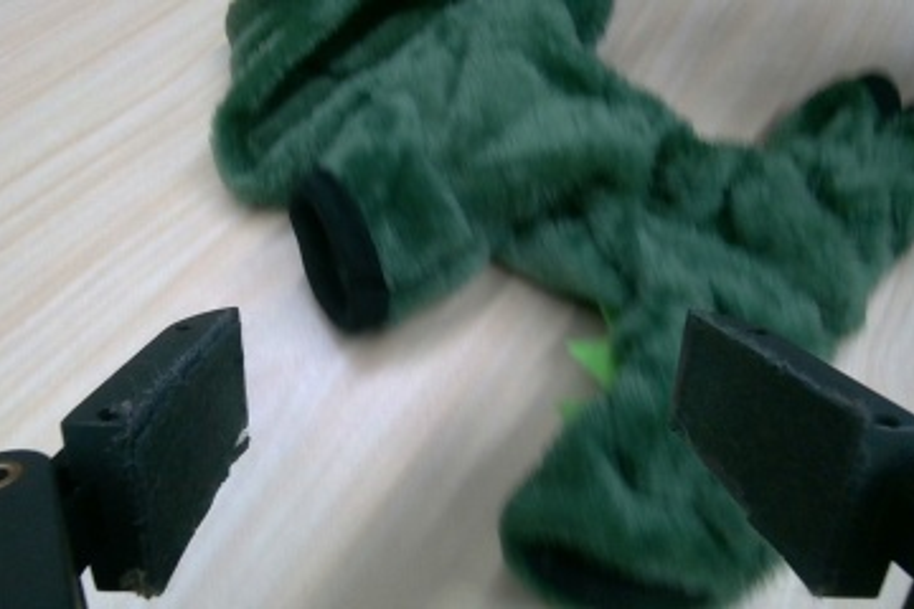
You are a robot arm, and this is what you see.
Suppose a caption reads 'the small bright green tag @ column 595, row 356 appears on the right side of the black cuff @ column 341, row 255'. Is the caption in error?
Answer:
no
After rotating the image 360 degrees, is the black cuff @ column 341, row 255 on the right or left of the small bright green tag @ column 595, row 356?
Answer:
left
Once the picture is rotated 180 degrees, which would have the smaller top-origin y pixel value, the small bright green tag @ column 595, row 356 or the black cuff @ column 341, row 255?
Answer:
the small bright green tag
